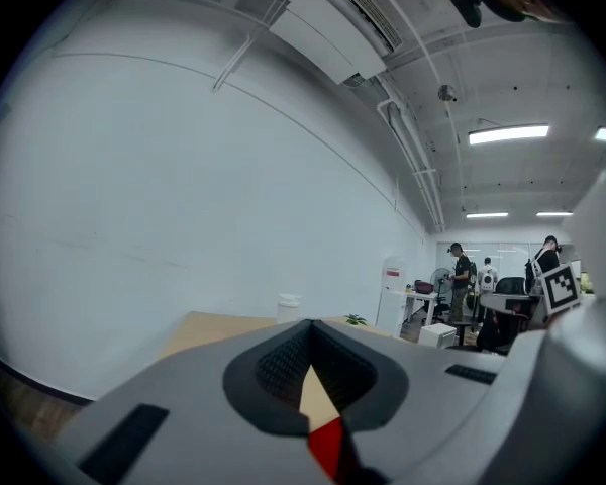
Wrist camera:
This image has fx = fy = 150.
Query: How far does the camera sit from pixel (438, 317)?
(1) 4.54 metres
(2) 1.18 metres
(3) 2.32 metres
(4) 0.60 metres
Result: 3
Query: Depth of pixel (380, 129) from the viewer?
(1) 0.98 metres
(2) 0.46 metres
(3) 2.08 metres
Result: 3
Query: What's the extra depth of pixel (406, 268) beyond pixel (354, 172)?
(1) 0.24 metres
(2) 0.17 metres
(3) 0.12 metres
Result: 1
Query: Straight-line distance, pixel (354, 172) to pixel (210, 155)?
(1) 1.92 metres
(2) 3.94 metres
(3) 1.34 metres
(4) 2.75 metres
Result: 3
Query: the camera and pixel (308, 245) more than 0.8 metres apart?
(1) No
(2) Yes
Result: 2
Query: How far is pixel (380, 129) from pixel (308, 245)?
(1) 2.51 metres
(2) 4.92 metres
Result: 1
